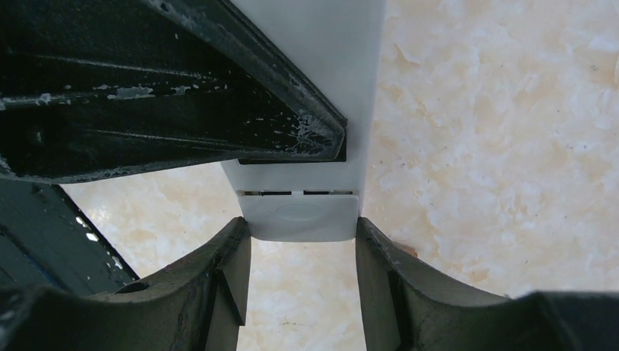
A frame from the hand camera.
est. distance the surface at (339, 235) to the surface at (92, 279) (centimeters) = 28.1
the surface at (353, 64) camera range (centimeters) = 7.7
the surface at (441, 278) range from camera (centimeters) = 7.7
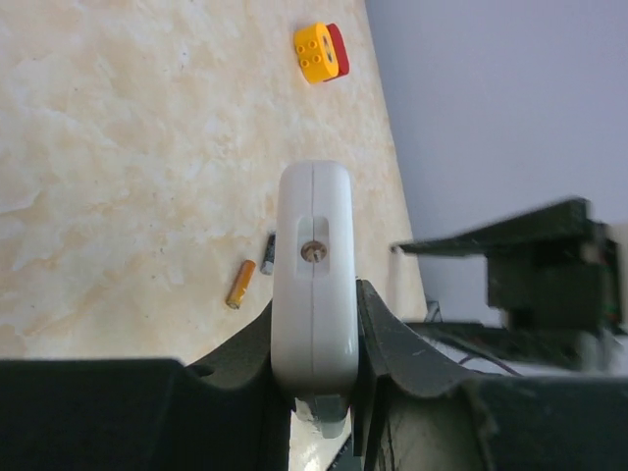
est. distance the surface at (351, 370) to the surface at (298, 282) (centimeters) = 2.0
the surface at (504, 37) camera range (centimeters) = 70.3
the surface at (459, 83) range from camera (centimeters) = 75.1
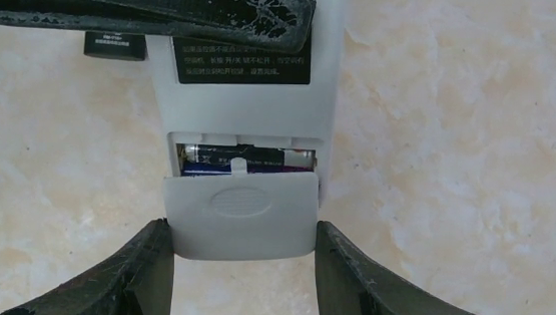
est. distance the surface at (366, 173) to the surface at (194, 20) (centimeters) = 22.4
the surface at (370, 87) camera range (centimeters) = 30.6
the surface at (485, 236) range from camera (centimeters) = 31.5
